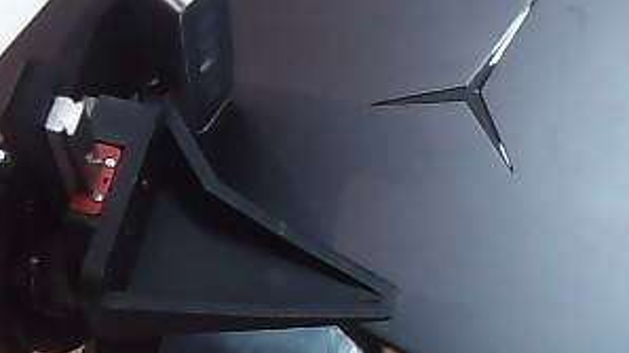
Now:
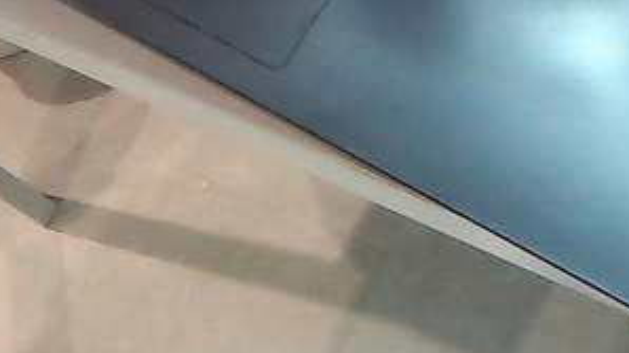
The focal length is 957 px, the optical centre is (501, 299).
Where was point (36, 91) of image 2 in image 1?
hidden
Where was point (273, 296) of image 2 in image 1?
out of view
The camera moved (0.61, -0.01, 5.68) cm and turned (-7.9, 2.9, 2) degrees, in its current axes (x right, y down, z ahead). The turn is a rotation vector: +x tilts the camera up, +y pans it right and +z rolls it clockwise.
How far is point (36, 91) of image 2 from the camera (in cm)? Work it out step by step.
In image 1: hidden, so can't triangulate
Estimated depth ≈ 115.5 cm
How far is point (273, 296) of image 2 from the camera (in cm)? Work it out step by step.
In image 1: out of view, so can't triangulate
Estimated depth ≈ 105.5 cm
